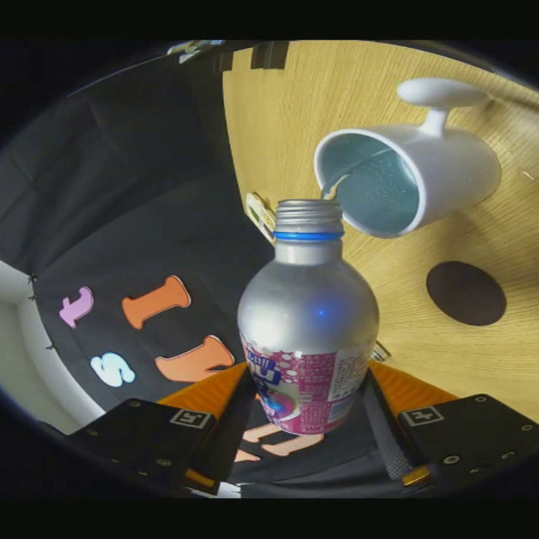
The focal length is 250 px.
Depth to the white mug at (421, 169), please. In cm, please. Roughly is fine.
6 centimeters
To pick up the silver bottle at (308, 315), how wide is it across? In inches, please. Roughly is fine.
2 inches
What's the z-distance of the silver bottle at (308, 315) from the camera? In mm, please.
89 millimeters
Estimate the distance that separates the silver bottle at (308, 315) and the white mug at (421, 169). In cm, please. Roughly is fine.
7 centimeters
